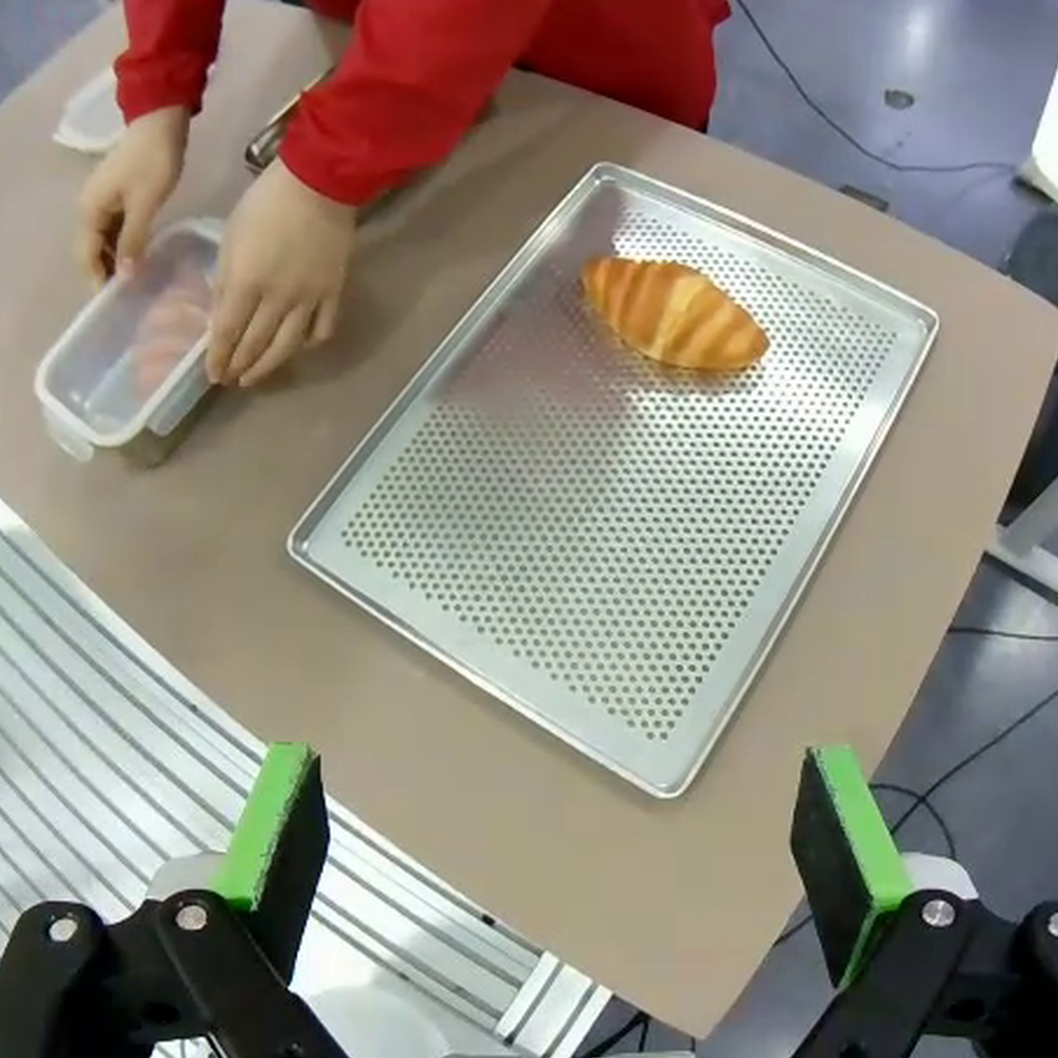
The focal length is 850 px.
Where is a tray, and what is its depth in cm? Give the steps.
Position in the image: (593, 523)
Opposite edges: (448, 339), (814, 567)
Size in pixels = sqrt((814 - 448)**2 + (567 - 339)**2) = 431 px
Real size ~ 30.6 cm
Distance = focal length * real size / size in pixels = 850 * 30.6 / 431 = 60.3 cm
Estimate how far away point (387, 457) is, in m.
0.586
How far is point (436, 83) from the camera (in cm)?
46.6
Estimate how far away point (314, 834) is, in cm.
12.3
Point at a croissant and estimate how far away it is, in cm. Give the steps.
Position in the image: (665, 310)
Opposite edges: (586, 264), (755, 361)
Size in pixels = sqrt((755 - 586)**2 + (361 - 264)**2) = 195 px
Real size ~ 14.1 cm
Distance = focal length * real size / size in pixels = 850 * 14.1 / 195 = 61.5 cm
